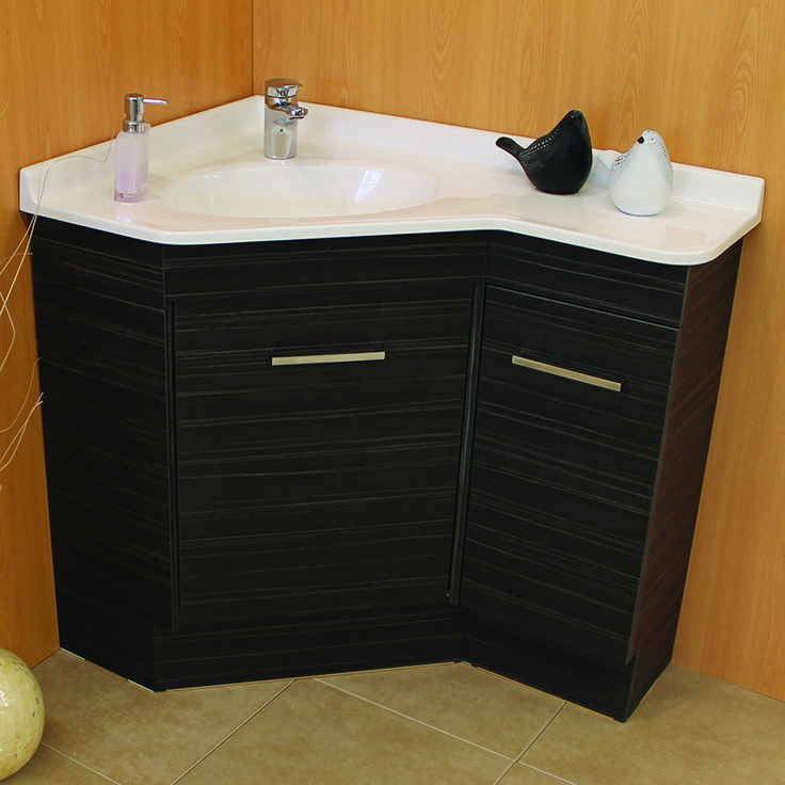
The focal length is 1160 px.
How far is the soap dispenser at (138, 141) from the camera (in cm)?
176.3
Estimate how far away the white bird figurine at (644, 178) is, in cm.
178.6
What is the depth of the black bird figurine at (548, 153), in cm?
185.3
